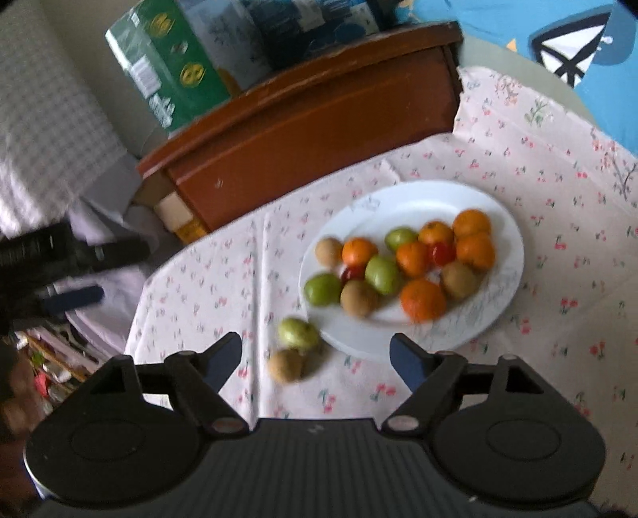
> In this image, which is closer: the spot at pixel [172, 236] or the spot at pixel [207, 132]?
spot at pixel [207, 132]
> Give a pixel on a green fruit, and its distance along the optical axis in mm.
[298, 334], 229 millimetres
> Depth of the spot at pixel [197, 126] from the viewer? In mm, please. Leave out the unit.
335
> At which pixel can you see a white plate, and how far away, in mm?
[398, 203], 306 millimetres
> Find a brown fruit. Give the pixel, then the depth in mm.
[285, 365], 215 millimetres
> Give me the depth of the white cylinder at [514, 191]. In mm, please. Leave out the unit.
Not in this picture
